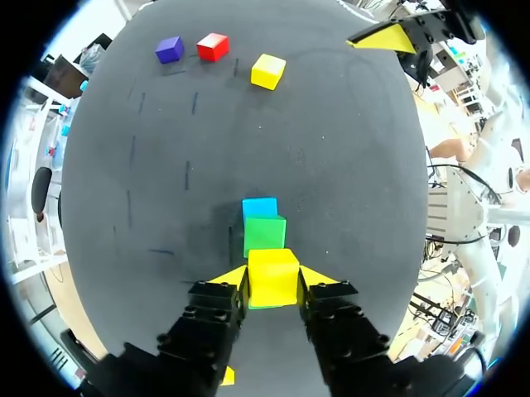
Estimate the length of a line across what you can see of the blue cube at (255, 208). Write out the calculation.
True span ≈ 3.0 cm
Endpoints: (243, 210), (276, 206)
Apparent span = √((276 - 243)² + (210 - 206)²) = 33 px
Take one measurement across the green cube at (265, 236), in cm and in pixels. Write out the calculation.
True span ≈ 2.9 cm
Endpoints: (244, 236), (284, 236)
Apparent span = 284 - 244 = 40 px
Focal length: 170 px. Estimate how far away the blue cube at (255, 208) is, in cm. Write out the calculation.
Distance from the camera = focal length × true span / apparent span = 170 × 3.0 / 33 = 15.5 cm
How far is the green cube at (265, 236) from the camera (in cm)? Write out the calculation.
Distance from the camera = focal length × true span / apparent span = 170 × 2.9 / 40 = 12.3 cm
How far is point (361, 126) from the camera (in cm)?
19.9
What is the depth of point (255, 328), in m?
0.184
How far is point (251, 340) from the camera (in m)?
0.184
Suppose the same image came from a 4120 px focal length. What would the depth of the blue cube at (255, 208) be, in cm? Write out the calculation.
Distance from the camera = focal length × true span / apparent span = 4120 × 3.0 / 33 = 374.5 cm
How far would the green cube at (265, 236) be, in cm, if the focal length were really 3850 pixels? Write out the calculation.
Distance from the camera = focal length × true span / apparent span = 3850 × 2.9 / 40 = 279.1 cm
